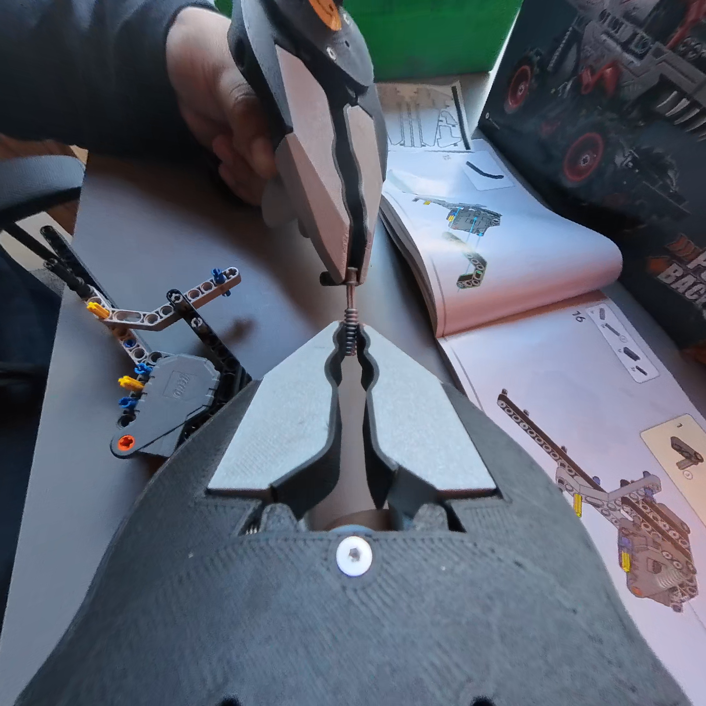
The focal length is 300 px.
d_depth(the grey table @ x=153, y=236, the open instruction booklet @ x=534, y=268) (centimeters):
3.5
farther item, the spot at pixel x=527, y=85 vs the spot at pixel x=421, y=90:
spot at pixel x=421, y=90
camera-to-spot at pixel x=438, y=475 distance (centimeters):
6.8
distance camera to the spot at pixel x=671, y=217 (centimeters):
17.6
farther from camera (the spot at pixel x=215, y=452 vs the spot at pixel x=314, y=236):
spot at pixel x=314, y=236
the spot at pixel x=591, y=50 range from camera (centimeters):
18.7
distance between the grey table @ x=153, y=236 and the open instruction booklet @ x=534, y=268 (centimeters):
26.3
